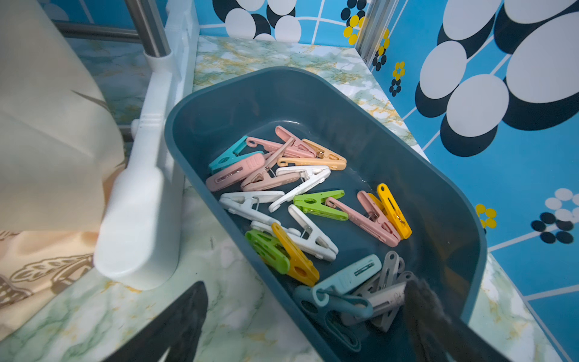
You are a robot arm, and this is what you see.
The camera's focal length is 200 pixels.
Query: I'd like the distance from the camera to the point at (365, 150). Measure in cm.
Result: Maybe 22.0 cm.
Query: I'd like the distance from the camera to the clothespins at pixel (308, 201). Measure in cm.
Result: Maybe 20.3 cm.
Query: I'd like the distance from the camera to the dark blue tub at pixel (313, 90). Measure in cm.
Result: Maybe 23.9 cm.
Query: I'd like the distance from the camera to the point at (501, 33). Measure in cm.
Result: Maybe 26.2 cm.
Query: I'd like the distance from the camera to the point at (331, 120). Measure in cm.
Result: Maybe 24.2 cm.
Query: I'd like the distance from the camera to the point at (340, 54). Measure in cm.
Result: Maybe 43.8 cm.
